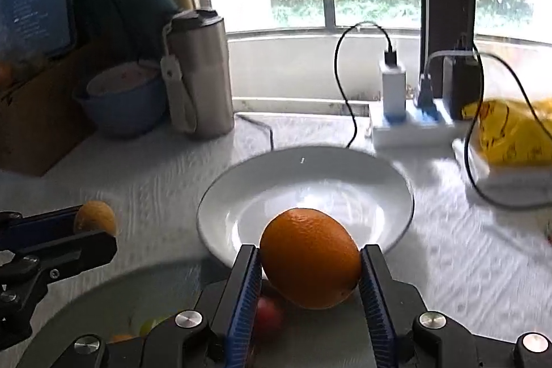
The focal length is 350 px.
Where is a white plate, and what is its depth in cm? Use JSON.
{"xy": [352, 186], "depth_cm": 33.1}
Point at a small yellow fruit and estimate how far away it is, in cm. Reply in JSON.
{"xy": [94, 217], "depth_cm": 15.4}
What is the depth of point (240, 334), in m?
0.082
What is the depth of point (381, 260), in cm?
10.8
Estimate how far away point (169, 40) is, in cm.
36.8
